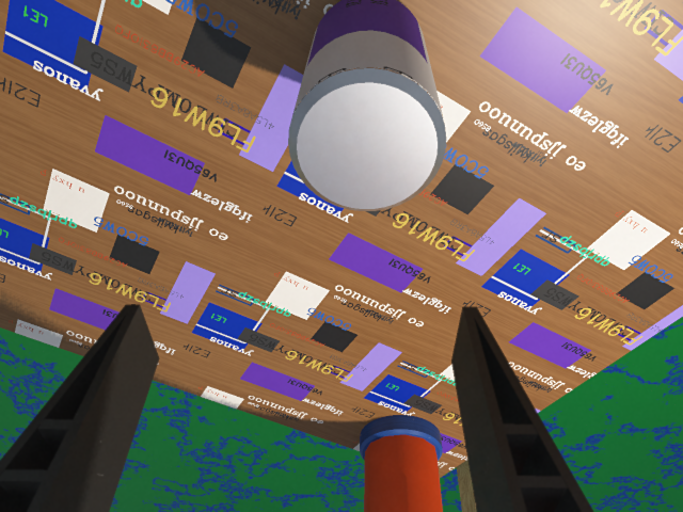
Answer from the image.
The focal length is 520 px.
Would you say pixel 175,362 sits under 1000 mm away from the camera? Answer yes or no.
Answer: Yes.
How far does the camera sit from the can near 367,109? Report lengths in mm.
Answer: 201 mm.
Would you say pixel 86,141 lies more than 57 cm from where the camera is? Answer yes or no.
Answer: No.
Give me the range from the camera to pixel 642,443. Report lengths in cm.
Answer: 222.1 cm.
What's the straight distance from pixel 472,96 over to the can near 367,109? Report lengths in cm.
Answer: 14.6 cm.
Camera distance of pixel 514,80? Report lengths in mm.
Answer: 313 mm.
